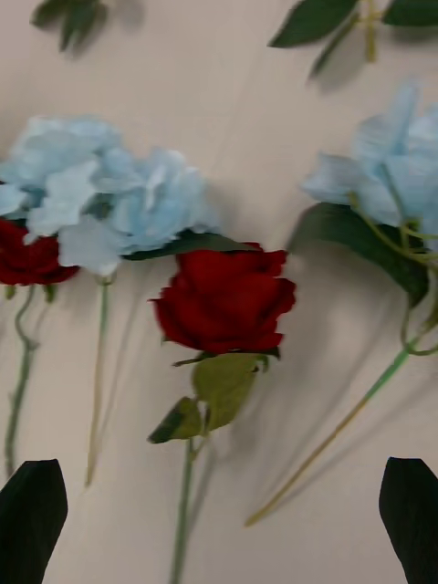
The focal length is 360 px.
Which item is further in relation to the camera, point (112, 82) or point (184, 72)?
point (112, 82)

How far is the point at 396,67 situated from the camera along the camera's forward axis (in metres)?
0.22

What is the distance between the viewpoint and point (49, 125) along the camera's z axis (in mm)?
233

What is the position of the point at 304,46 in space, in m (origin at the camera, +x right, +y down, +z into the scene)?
(0.062, -0.169, 0.243)

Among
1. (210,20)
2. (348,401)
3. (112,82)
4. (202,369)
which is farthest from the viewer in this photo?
(112,82)

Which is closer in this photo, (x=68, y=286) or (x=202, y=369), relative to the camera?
(x=202, y=369)

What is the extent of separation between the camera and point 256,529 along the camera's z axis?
0.24 metres

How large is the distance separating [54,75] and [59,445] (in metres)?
0.36

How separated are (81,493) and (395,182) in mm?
332

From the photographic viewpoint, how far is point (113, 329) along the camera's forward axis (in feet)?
0.99

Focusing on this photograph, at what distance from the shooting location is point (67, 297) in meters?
0.33

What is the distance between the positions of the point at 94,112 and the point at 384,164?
268 millimetres

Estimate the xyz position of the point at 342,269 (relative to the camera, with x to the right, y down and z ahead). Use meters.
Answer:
(0.080, -0.015, 0.223)

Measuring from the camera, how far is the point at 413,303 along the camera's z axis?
0.637 feet

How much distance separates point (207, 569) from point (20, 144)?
30.9 centimetres

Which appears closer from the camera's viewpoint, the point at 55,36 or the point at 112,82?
the point at 112,82

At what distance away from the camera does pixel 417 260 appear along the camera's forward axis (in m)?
0.18

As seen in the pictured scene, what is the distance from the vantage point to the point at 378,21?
222mm

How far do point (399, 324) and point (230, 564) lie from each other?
0.20 metres

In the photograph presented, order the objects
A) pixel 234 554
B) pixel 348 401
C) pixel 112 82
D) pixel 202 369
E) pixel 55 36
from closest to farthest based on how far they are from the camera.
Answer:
pixel 202 369 < pixel 348 401 < pixel 234 554 < pixel 112 82 < pixel 55 36

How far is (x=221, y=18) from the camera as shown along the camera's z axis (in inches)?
10.83

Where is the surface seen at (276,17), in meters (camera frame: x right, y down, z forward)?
(0.044, -0.198, 0.255)

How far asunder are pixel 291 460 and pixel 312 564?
0.204 feet
